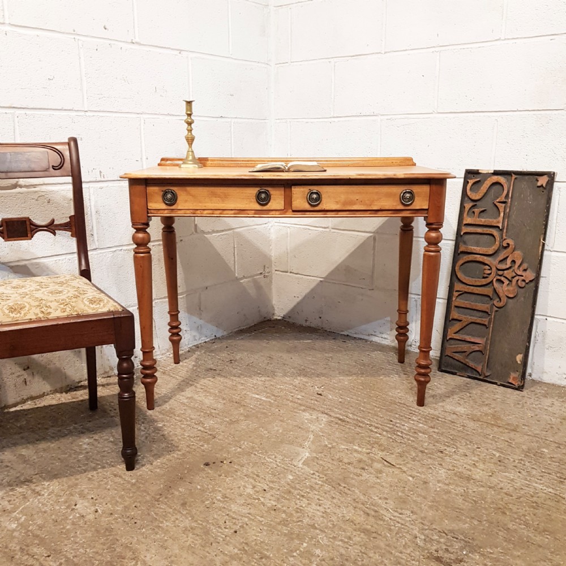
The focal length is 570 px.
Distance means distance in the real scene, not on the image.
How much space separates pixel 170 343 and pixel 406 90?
1395 millimetres

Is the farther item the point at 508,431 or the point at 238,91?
the point at 238,91

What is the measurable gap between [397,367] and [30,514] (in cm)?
139

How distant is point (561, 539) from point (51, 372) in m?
1.65

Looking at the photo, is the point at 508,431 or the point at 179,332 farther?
the point at 179,332

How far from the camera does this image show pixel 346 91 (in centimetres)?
242

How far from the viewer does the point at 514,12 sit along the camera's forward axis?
1966 millimetres

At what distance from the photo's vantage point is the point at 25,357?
1952mm

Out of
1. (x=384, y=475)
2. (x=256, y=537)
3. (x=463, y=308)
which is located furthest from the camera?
(x=463, y=308)

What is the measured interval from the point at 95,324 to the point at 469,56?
162cm

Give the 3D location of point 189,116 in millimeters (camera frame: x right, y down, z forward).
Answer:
(-323, -578, 1979)

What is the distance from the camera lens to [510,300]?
2070 millimetres

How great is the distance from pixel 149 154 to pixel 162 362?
32.5 inches

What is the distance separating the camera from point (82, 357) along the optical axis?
2.10m

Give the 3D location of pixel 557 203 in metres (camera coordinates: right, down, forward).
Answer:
(0.96, -0.28, 2.00)

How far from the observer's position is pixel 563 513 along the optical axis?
4.53 feet

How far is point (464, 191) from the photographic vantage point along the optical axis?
7.07 ft

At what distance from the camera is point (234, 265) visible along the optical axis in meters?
2.65

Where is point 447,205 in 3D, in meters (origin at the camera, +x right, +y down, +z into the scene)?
(0.64, -0.30, 2.23)

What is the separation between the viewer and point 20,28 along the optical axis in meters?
1.77

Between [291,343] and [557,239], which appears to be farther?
[291,343]

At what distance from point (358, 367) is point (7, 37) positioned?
1659 mm

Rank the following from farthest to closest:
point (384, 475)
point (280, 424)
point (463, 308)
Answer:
point (463, 308) > point (280, 424) > point (384, 475)
